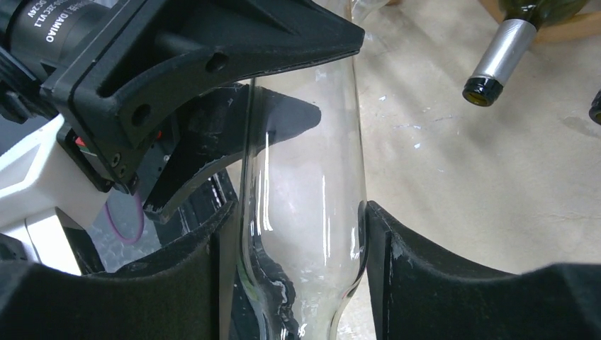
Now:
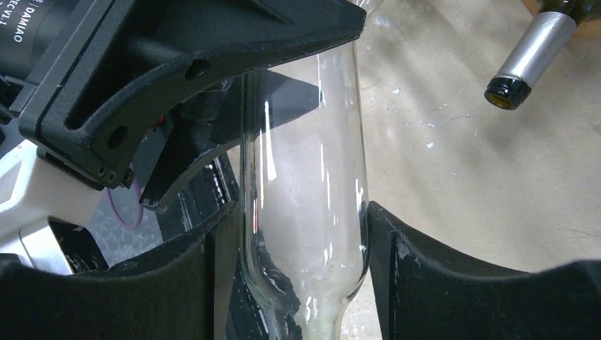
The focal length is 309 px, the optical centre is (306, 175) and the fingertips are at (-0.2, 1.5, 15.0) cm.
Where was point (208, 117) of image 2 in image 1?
[213, 130]
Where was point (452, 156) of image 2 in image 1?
[438, 154]
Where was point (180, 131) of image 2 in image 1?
[186, 143]
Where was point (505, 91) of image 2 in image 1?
[480, 89]
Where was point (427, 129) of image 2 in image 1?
[414, 131]
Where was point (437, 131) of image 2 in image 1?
[423, 132]
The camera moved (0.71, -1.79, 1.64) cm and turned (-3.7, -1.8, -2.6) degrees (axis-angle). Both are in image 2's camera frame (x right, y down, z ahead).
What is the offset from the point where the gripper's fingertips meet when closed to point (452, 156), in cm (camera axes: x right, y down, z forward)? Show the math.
Same point in image 1: (438, 154)
Lens distortion: small
Corrected for the turn = (438, 154) rotated by (3.7, 1.8, 2.6) degrees = (452, 140)
Parallax in y = 140 − 156 = -16 px
Pixels from centre = 140 − 175 = -35 px
Depth = (focal length × move down − pixels from centre × move ahead) ÷ parallax = (309 × (-1.79) − (-35) × 1.64) ÷ (-16) = (-553.11 − (-57.4)) ÷ (-16) = -495.71 ÷ (-16) = 31.0 cm
Right of the camera ≈ 14.8 cm
Down from the camera ≈ -1.9 cm
From the fingertips = (right, down, depth) − fingertips = (14.8, -1.9, 31.0) − (-0.2, 1.5, 15.0) = (15.0, -3.4, 16.0) cm
Between the fingers? no
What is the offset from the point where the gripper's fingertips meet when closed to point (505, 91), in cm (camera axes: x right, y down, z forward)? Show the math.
Same point in image 1: (480, 89)
Lens distortion: small
Corrected for the turn = (480, 89) rotated by (3.7, 1.8, 2.6) degrees = (501, 74)
Parallax in y = 74 − 91 = -17 px
Pixels from centre = 74 − 175 = -101 px
Depth = (focal length × move down − pixels from centre × move ahead) ÷ parallax = (309 × (-1.79) − (-101) × 1.64) ÷ (-17) = (-553.11 − (-165.64)) ÷ (-17) = -387.47 ÷ (-17) = 22.8 cm
Right of the camera ≈ 14.9 cm
Down from the camera ≈ -6.2 cm
From the fingertips = (right, down, depth) − fingertips = (14.9, -6.2, 22.8) − (-0.2, 1.5, 15.0) = (15.1, -7.7, 7.8) cm
Between the fingers? no
